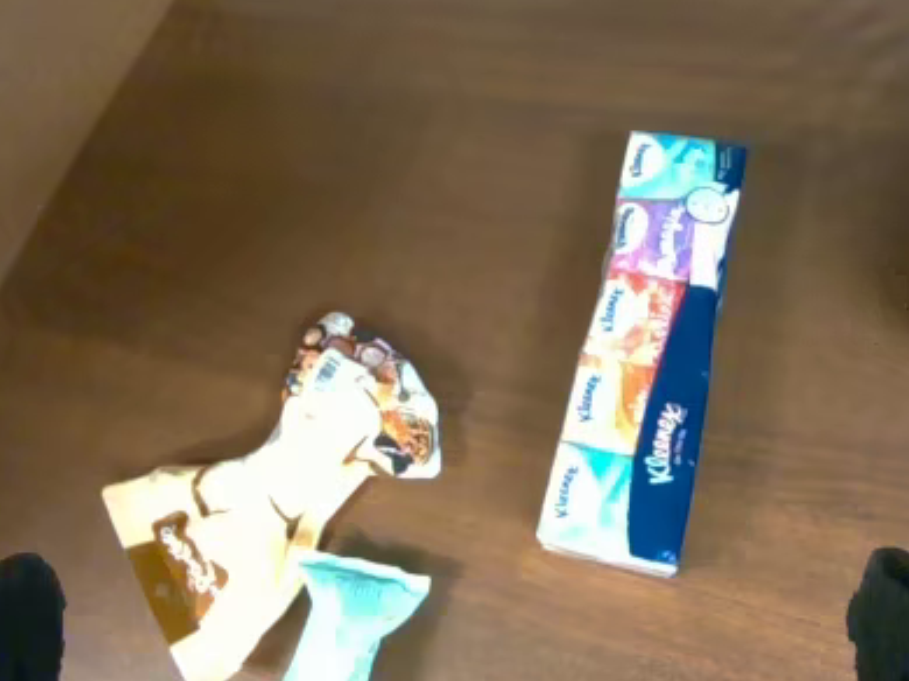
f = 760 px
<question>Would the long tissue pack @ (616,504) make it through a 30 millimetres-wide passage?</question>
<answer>No</answer>
